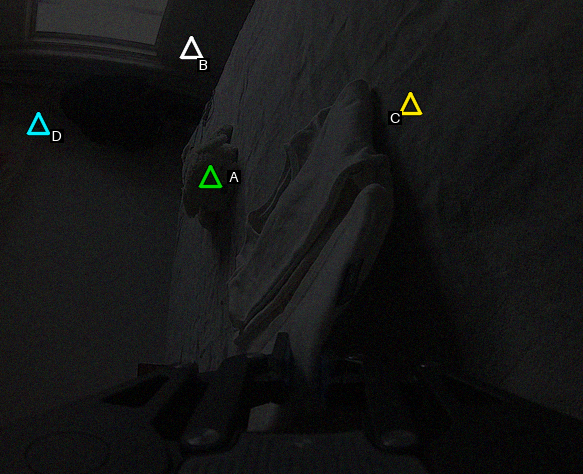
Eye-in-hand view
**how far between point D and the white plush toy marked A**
2637 mm

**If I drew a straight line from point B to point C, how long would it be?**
2666 mm

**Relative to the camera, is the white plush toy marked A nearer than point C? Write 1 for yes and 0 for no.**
0

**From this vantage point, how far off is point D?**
2151 mm

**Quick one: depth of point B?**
2299 mm

